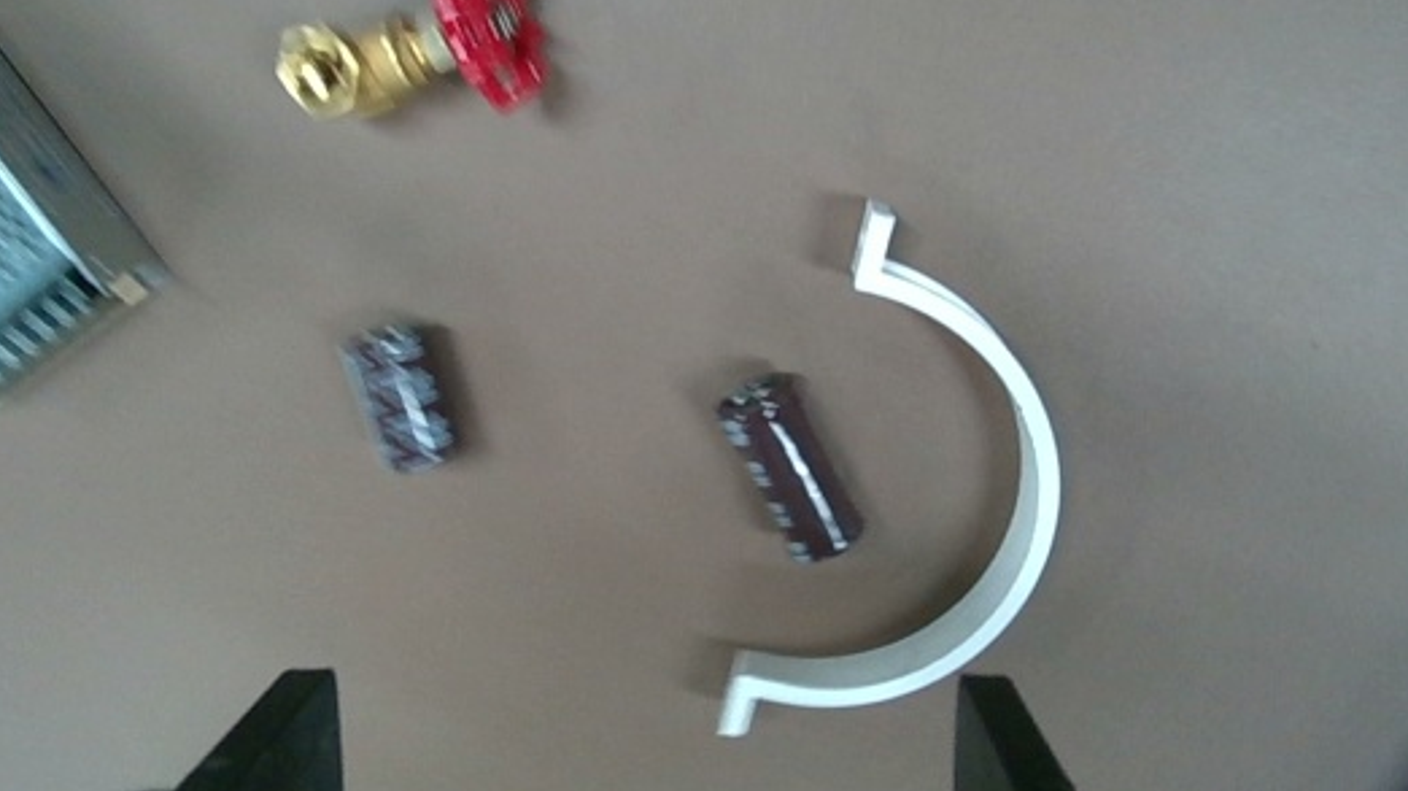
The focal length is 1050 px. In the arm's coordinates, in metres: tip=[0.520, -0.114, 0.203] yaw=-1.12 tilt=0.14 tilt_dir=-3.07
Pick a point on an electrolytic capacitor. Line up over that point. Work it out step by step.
Electrolytic capacitor: pixel (767, 425)
Where the gripper would land: (715, 377)
Error right in the image ≈ 0.018 m
Error up in the image ≈ -0.011 m
Image right, in the arm's axes = (cos(yaw), sin(yaw)) = (cos(-1.12), sin(-1.12)) = (0.436, -0.900)
Image up, in the arm's axes = (-sin(yaw), cos(yaw)) = (0.900, 0.436)
Move = error right * image right + error up * image up = 0.018 * (0.436, -0.900) + (-0.011) * (0.900, 0.436) = (-0.002, -0.021) m
New position = tip + move = (0.520, -0.114) + (-0.002, -0.021) = (0.518, -0.135) m
Length of the move = sqrt((-0.002)^2 + (-0.021)^2) = 0.021 m
Lined up already (within 0.02 m)? 0.021 >= 0.02, so no
